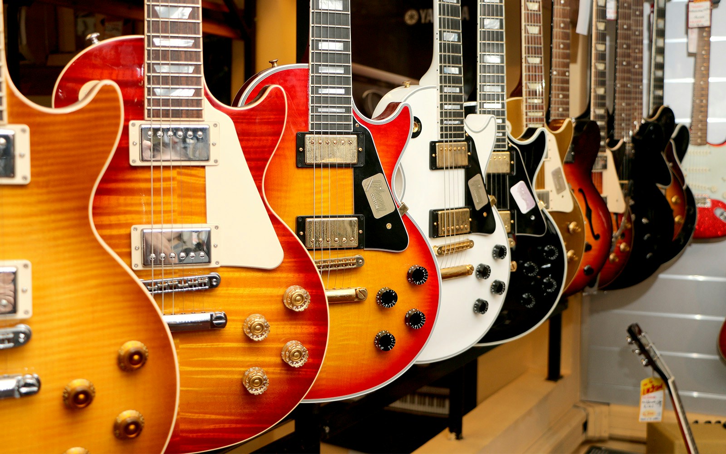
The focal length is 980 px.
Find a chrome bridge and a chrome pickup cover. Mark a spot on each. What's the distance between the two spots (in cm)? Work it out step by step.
Chrome bridge: at (182, 283), depth ≈ 105.8 cm
Chrome pickup cover: at (173, 144), depth ≈ 105.5 cm
Gap in the image plane ≈ 15.0 cm
Depth gap = 105.8 - 105.5 = 0.3 cm
Straight-line distance = sqrt(gap in the image plane^2 + depth gap^2) = sqrt(15.0^2 + 0.3^2) = 15.0 cm
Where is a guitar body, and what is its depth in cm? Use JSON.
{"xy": [377, 254], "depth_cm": 124.2}
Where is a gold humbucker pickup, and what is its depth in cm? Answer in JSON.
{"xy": [330, 149], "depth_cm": 119.4}
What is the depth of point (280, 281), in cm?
110.4
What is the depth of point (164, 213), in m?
1.05
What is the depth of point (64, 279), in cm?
95.4
